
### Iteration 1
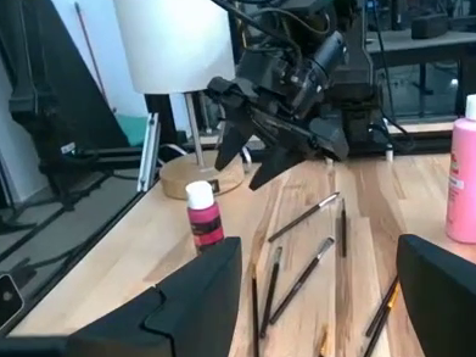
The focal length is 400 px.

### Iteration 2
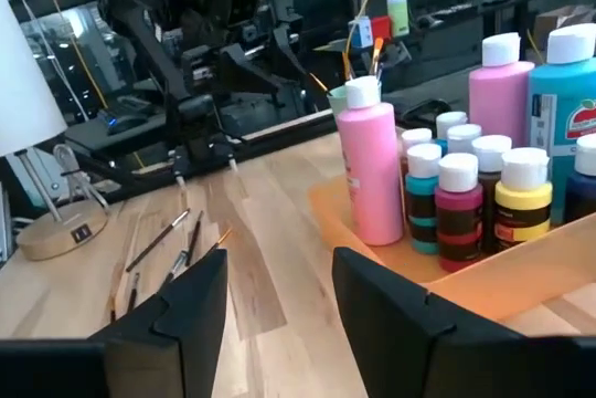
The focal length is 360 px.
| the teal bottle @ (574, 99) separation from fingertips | 301 millimeters. |
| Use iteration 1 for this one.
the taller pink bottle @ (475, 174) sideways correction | Right: 184 millimeters. |
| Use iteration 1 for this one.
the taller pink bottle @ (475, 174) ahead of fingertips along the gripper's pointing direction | 293 millimeters. |
